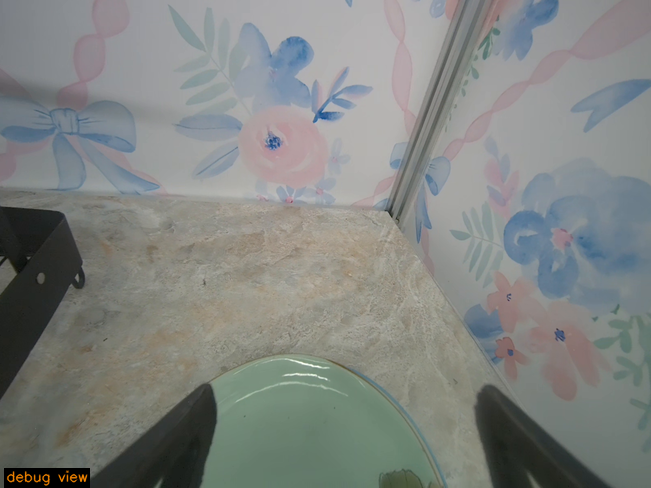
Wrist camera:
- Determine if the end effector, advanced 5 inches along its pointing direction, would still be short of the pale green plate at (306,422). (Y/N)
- N
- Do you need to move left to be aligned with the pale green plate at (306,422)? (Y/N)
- Y
